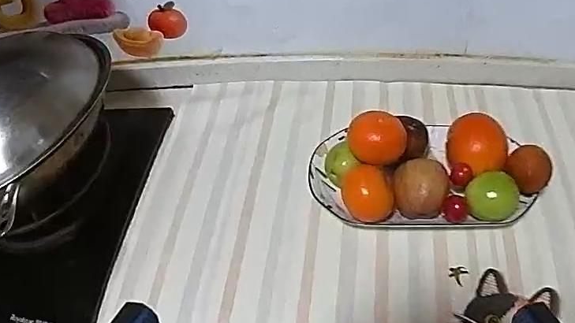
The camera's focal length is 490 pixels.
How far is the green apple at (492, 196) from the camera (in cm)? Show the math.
True size ≈ 5.4 cm
Opposite edges: (492, 172), (492, 221)
Size in pixels = 221 − 172 = 49 px
Distance from the camera = focal length × true size ÷ size in pixels = 490 × 5.4 ÷ 49 = 54.0 cm
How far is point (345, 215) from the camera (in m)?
0.524
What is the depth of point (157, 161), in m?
0.627
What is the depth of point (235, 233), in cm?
54.4
